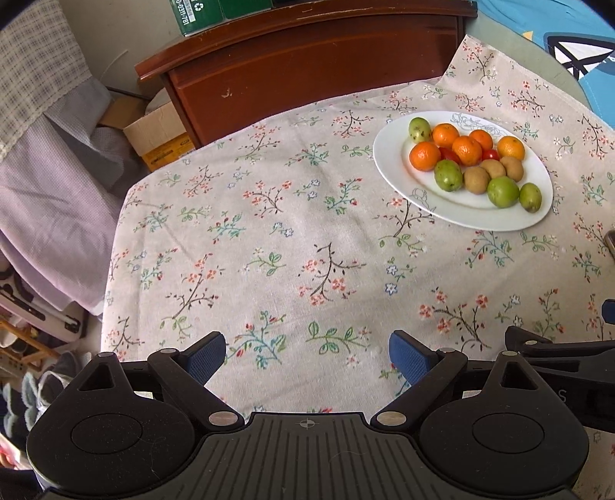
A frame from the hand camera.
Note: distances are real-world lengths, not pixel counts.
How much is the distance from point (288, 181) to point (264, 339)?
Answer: Just about 17.1 cm.
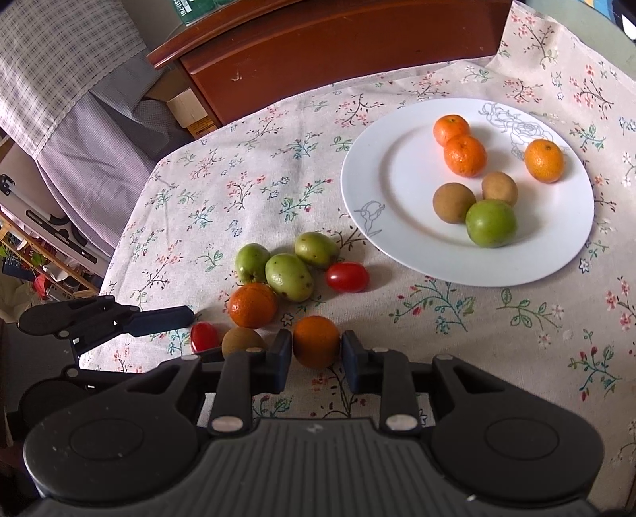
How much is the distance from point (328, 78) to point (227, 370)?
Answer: Just about 36.8 cm.
